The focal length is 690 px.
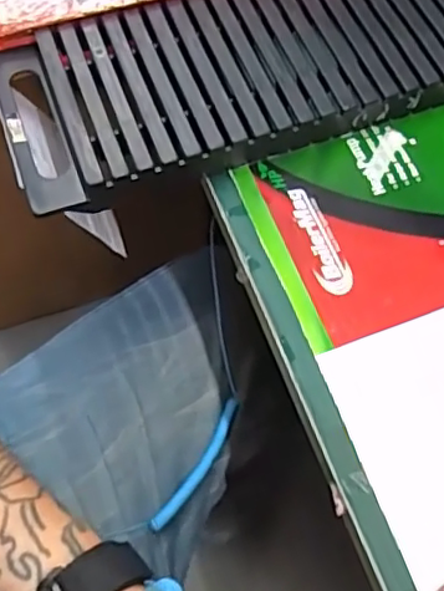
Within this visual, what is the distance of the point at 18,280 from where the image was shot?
86.6 cm

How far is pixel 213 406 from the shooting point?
590 millimetres

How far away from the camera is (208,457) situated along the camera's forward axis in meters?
0.571

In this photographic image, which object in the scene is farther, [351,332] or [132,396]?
[132,396]

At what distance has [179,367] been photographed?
0.582 m

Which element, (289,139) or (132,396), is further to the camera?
(132,396)

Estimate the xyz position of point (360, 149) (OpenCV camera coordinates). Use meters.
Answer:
(0.094, -0.100, 0.466)

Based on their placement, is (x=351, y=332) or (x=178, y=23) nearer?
(x=351, y=332)

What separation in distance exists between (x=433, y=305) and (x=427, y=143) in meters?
0.123

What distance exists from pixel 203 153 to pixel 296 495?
68.1cm

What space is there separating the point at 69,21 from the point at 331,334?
273 mm

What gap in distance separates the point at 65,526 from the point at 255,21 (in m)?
0.349

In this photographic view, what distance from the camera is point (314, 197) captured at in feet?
1.478

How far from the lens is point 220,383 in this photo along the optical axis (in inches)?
23.57

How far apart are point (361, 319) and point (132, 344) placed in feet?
0.747

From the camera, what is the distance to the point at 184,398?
0.581 m

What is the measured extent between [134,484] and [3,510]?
0.721 ft

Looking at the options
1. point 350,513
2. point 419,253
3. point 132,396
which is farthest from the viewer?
point 132,396

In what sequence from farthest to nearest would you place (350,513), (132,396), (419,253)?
1. (132,396)
2. (419,253)
3. (350,513)

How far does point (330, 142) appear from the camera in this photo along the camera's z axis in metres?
0.467

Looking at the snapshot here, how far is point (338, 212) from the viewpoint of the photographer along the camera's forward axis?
1.461 ft

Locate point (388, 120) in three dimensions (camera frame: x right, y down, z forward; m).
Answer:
(0.116, -0.123, 0.474)

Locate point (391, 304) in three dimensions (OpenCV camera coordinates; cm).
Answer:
(10.2, 0.4, 41.9)
